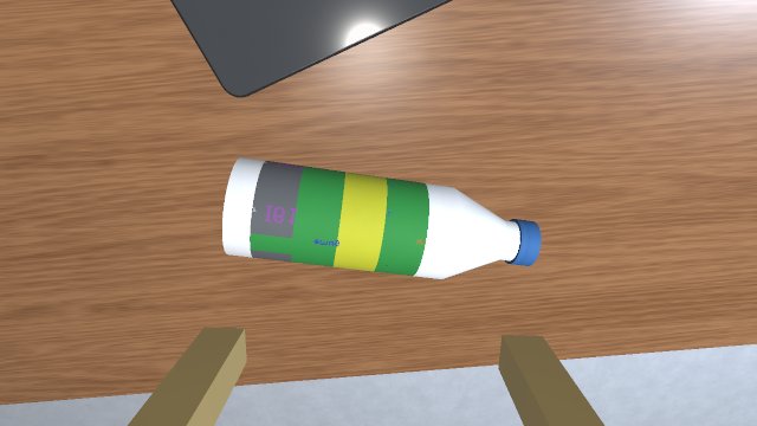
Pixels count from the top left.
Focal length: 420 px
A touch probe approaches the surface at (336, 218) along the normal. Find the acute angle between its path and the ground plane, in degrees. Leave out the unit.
61
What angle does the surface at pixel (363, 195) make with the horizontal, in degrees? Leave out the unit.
60
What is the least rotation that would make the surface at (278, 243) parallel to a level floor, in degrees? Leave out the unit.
8
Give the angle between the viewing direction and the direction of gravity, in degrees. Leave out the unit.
28
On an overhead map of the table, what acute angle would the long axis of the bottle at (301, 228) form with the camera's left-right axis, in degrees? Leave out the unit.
10
